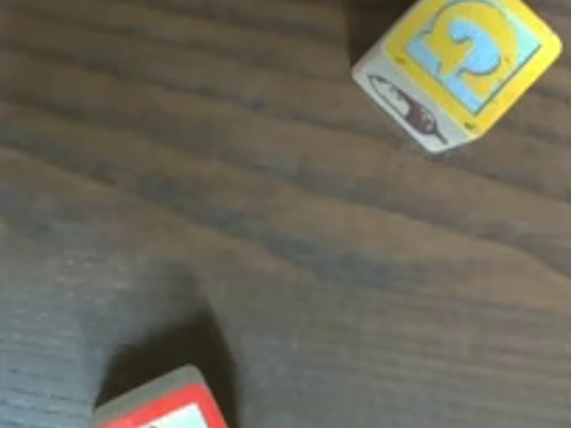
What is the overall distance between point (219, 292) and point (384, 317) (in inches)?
1.65

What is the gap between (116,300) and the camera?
226 millimetres

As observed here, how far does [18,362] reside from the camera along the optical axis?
8.71 inches

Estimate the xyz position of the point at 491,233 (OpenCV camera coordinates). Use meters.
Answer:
(0.050, 0.005, 0.242)

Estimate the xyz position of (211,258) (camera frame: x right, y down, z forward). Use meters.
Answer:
(-0.019, 0.011, 0.230)

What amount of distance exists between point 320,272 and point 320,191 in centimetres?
2.0

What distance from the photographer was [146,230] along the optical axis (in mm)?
228

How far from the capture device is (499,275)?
0.24m

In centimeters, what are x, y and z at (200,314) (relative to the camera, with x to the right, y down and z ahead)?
(-2.2, 2.5, 22.9)

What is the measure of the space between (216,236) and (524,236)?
3.06 inches

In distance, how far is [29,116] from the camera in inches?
8.83

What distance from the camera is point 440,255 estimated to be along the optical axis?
239 millimetres

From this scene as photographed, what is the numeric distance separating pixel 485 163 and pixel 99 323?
106 mm

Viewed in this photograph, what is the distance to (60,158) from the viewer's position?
0.23 metres

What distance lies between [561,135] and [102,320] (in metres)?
0.12

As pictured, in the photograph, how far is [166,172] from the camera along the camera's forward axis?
0.23 m

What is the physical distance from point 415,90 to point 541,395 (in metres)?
0.09

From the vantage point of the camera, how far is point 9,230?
22.2 centimetres
